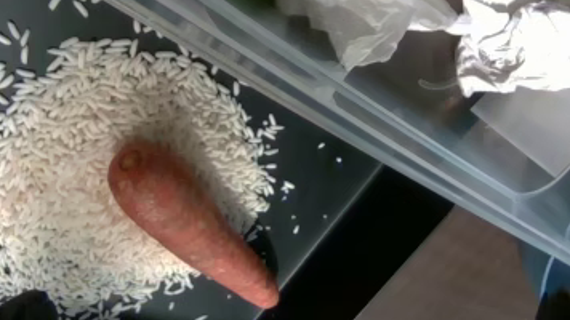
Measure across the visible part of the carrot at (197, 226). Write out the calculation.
Actual span ≈ 2.3 cm
Endpoints: (173, 251), (217, 207)
Span in pixels = √((217 − 173)² + (251 − 207)²) = 62 px
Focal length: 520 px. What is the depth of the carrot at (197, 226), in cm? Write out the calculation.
Distance = focal length × actual span / span in pixels = 520 × 2.3 / 62 = 19.3 cm
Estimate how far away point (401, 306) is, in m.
0.344
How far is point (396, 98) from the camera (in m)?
0.240
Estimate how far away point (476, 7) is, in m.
0.195
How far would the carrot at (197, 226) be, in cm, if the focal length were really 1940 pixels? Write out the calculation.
Distance = focal length × actual span / span in pixels = 1940 × 2.3 / 62 = 72.0 cm
